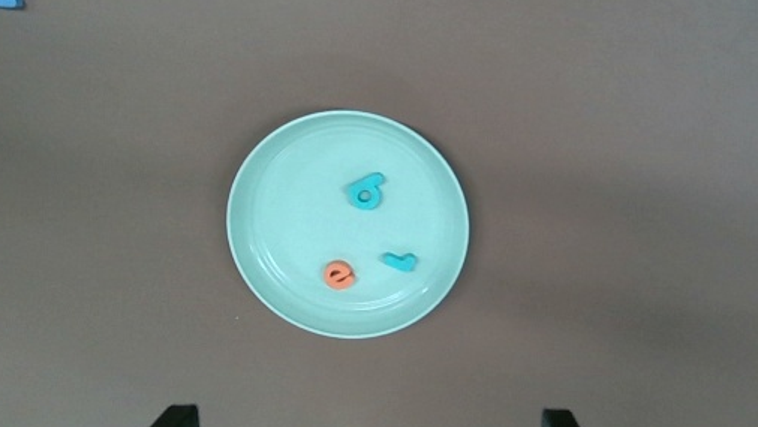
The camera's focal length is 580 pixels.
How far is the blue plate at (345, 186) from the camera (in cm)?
47.5
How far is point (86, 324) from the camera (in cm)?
54.3
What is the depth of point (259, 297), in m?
0.493
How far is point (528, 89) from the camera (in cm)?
45.9
